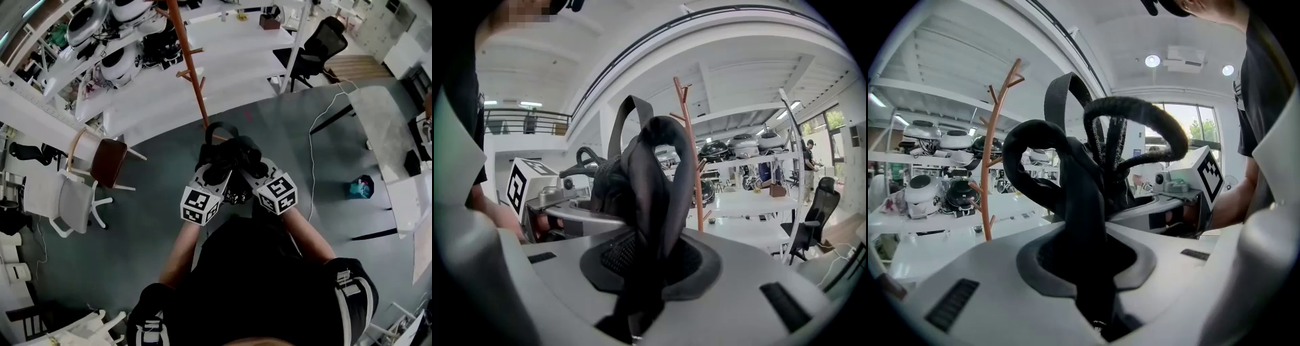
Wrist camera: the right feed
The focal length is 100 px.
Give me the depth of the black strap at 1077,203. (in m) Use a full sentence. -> Relative to the camera, the black strap at 1077,203 sits at a depth of 0.084 metres.
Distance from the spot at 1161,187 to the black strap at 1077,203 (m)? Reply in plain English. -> Straight-line distance, the black strap at 1077,203 to the spot at 1161,187: 0.166 metres.
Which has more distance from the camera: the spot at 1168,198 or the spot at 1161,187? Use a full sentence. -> Seen from the camera, of the spot at 1161,187 and the spot at 1168,198 the further one is the spot at 1161,187.
